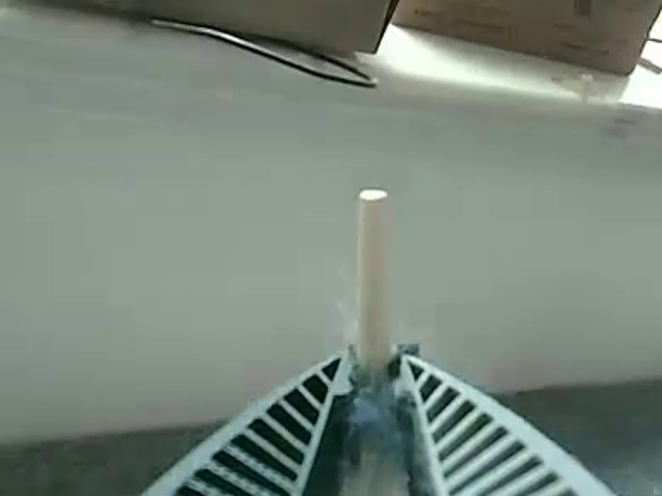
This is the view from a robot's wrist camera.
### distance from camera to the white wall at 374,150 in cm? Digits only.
46.8

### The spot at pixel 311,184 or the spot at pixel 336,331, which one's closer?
spot at pixel 311,184

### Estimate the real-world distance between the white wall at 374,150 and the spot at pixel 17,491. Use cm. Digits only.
29.4

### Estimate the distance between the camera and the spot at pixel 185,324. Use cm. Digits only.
49.7

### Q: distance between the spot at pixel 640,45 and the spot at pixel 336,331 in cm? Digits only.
29.7

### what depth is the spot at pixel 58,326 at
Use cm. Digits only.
46.9

